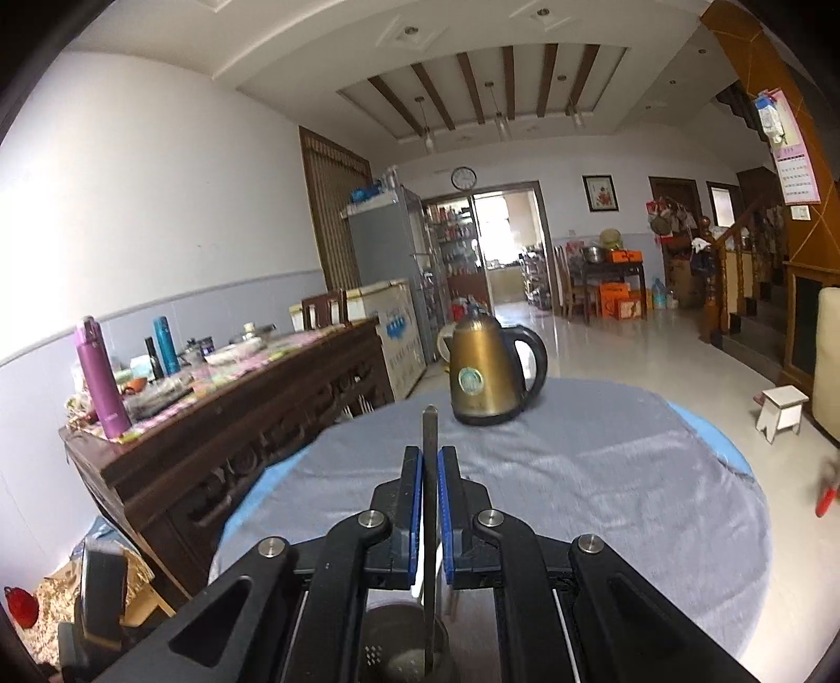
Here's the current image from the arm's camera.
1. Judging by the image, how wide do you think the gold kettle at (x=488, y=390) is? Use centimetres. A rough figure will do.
From the image, the width of the gold kettle at (x=488, y=390) is estimated at 19 cm.
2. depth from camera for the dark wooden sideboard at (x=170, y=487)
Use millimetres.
The distance between the lens and the dark wooden sideboard at (x=170, y=487) is 365 mm.
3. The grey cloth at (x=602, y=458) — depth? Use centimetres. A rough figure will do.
The z-distance from the camera to the grey cloth at (x=602, y=458) is 44 cm.
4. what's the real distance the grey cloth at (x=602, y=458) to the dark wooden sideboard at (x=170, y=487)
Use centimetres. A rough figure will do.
As the crow flies, the grey cloth at (x=602, y=458) to the dark wooden sideboard at (x=170, y=487) is 68 cm.
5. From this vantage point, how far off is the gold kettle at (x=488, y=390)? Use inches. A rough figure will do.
In this image, the depth of the gold kettle at (x=488, y=390) is roughly 24 in.
